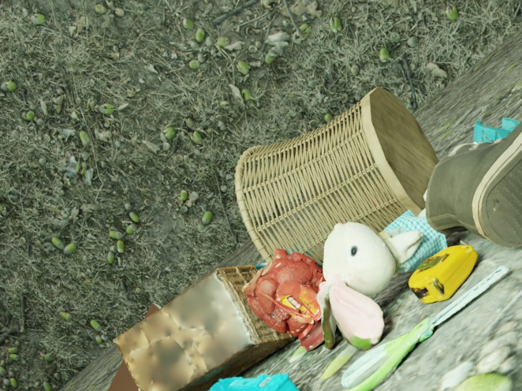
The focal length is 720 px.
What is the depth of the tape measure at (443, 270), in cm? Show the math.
Endpoints: (418, 298), (471, 245)
True size ≈ 7.0 cm
Apparent size = √((471 − 418)² + (298 − 245)²) = 75 px
Distance from the camera = focal length × true size ÷ apparent size = 720 × 7.0 ÷ 75 = 67.2 cm
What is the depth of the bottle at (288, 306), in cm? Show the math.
Endpoints: (306, 255), (306, 350)
True size ≈ 10.8 cm
Apparent size = 350 − 255 = 95 px
Distance from the camera = focal length × true size ÷ apparent size = 720 × 10.8 ÷ 95 = 81.9 cm
